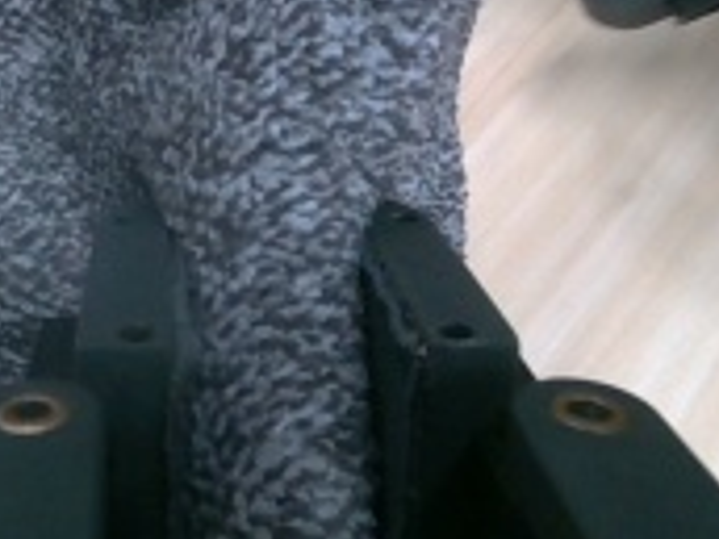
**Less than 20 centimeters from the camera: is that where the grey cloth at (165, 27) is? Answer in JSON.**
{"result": true}

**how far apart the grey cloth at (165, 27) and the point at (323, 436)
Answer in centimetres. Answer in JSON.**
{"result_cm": 4.3}

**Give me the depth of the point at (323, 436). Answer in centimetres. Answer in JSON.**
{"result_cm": 7.9}

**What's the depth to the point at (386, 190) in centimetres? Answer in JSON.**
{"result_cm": 8.7}

